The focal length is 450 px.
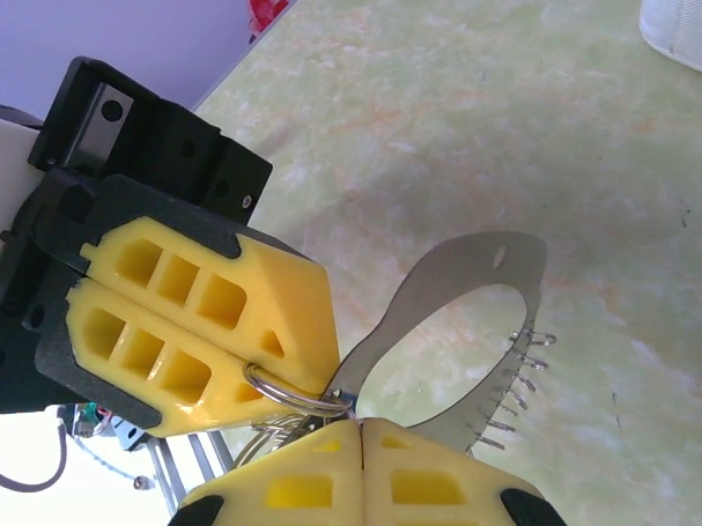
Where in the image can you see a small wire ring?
[283,389]

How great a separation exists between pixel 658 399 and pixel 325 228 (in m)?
0.262

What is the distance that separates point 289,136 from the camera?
0.461m

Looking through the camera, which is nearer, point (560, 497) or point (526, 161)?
point (560, 497)

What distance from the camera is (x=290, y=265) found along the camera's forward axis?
0.360ft

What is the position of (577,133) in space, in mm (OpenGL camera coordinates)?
(159, 91, -314)

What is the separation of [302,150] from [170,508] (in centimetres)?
33.2

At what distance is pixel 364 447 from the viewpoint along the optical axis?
0.254 ft

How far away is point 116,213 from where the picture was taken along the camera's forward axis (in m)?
0.107

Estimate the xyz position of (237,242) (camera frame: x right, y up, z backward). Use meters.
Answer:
(-0.025, 0.005, -0.100)

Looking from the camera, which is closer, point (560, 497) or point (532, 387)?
point (560, 497)

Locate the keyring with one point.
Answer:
(466, 260)

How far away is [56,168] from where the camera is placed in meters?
0.116

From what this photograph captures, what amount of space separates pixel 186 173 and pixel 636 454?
0.830 feet

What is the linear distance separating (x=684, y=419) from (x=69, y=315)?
0.898 feet

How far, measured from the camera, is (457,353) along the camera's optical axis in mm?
295

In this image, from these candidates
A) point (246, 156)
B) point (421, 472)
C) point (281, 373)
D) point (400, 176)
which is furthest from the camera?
point (400, 176)

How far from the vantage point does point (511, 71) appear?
0.362 metres

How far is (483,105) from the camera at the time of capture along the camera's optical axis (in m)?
0.361
